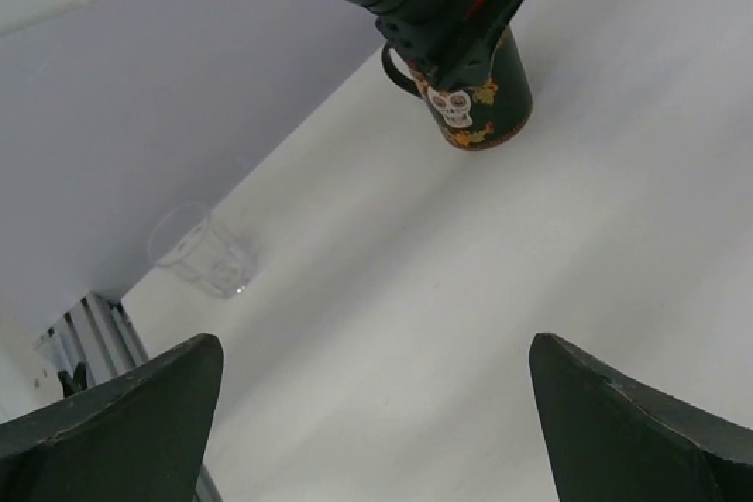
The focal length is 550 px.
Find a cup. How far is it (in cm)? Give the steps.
Location: (189, 244)
Edges: (163, 218), (237, 292)
Size in the image = √((237 - 163)² + (292 - 218)²) = 105 px
True size ≈ 11.3 cm
Depth = focal length · true size / size in the image = 550 · 11.3 / 105 = 59.2 cm
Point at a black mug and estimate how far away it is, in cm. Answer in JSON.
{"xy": [478, 117], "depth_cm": 53.8}
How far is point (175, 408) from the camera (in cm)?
11.5
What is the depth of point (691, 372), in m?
0.380
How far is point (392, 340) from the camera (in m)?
0.500
